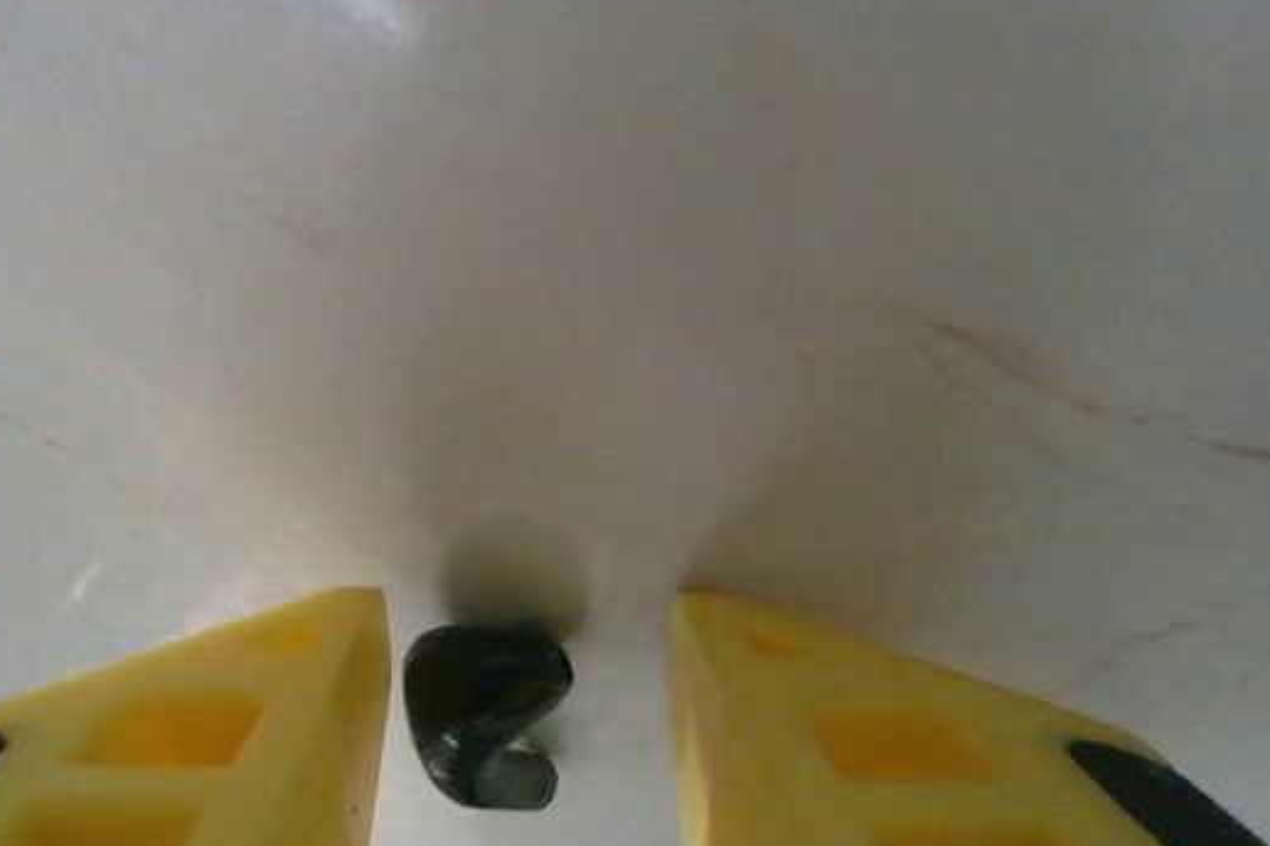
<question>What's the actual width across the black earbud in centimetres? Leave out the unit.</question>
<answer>1.4</answer>
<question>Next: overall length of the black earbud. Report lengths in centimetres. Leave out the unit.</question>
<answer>1.9</answer>
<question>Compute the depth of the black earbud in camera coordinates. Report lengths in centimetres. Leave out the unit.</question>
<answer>9.1</answer>
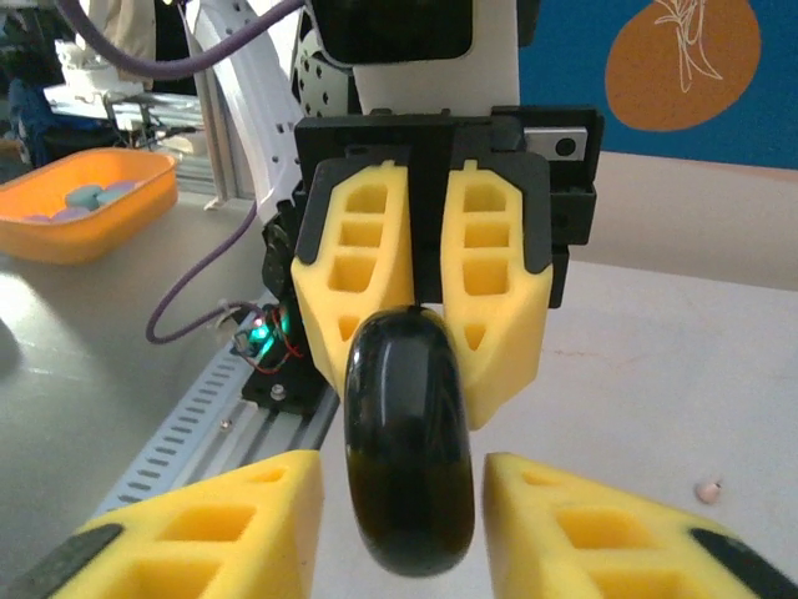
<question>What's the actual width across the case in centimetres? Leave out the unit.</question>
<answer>2.0</answer>
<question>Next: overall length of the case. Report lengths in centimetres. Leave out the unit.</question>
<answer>4.6</answer>
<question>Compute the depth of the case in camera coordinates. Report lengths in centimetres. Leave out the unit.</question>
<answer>7.4</answer>
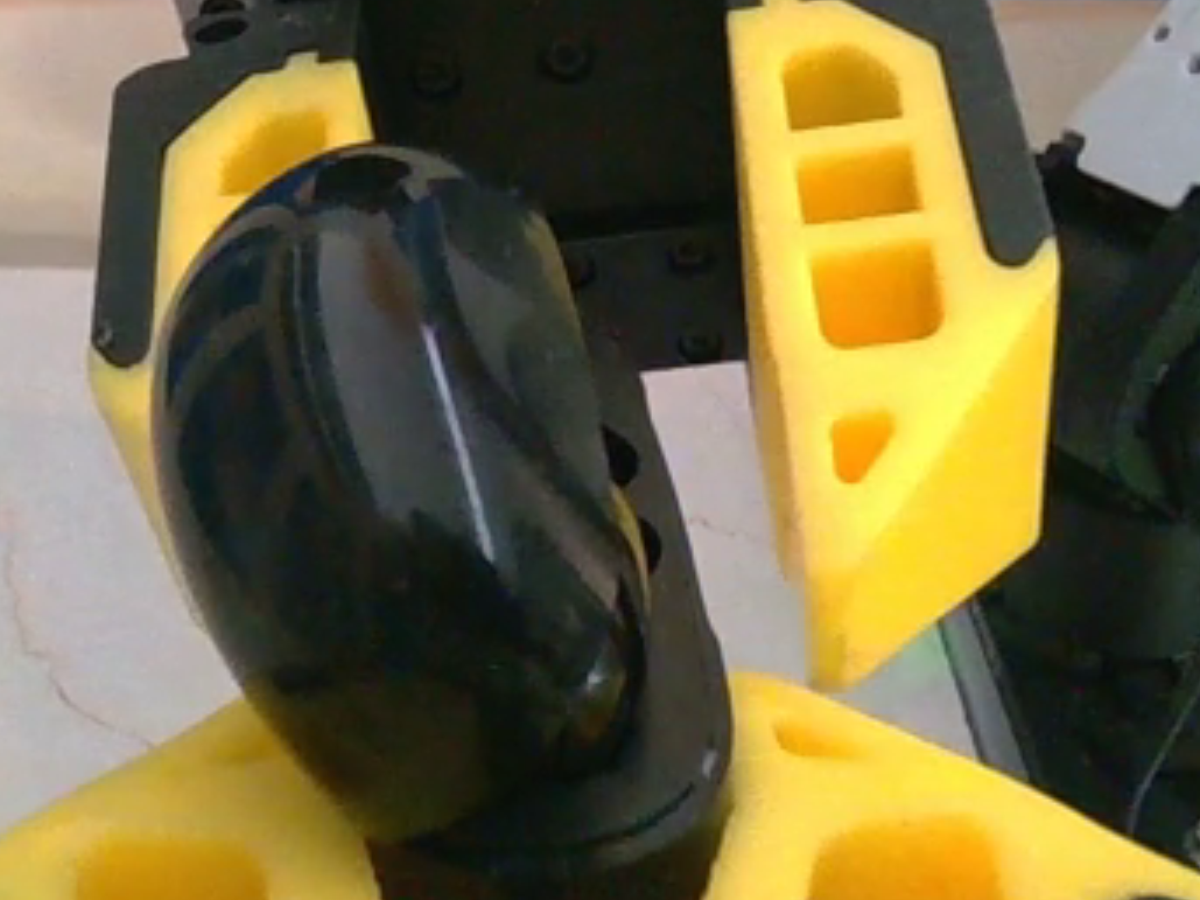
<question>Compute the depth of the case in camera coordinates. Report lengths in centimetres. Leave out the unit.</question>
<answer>6.1</answer>
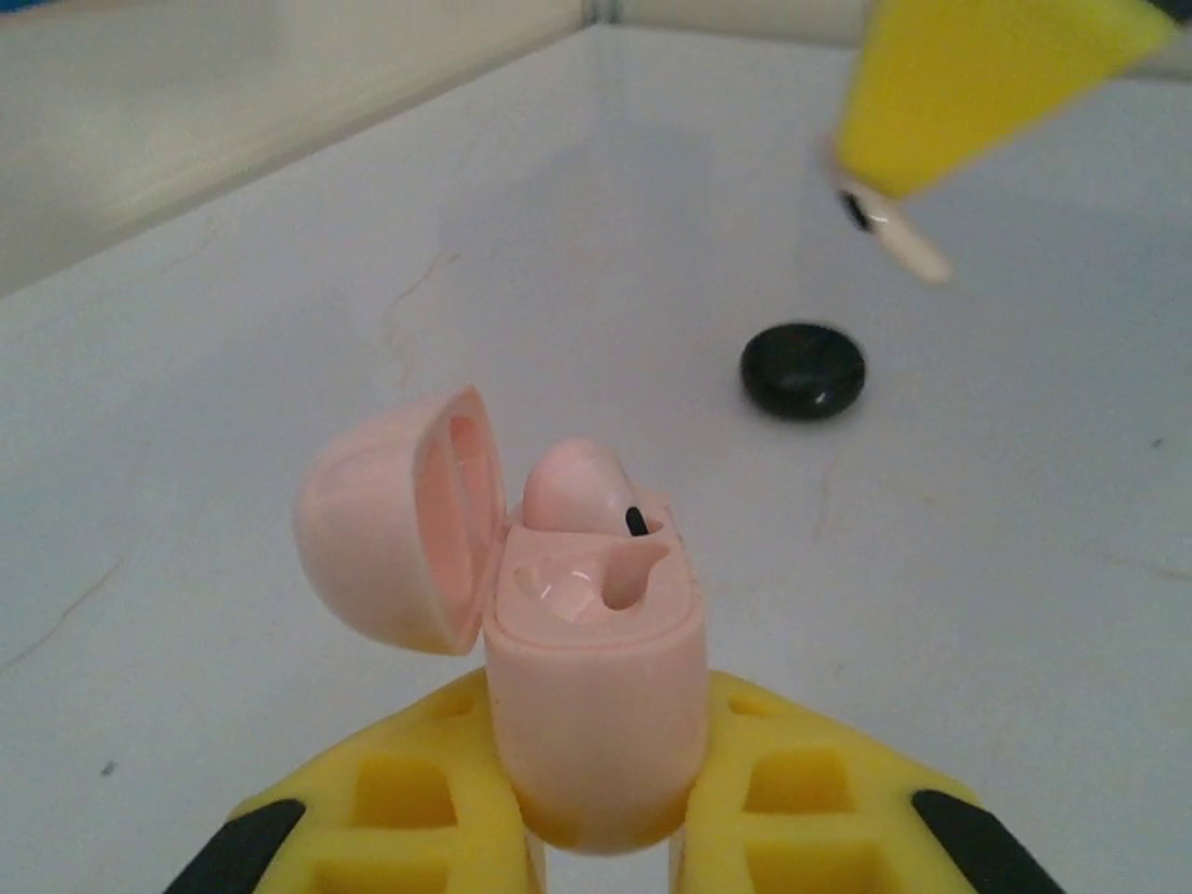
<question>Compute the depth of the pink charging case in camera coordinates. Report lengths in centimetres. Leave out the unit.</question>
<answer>5.8</answer>
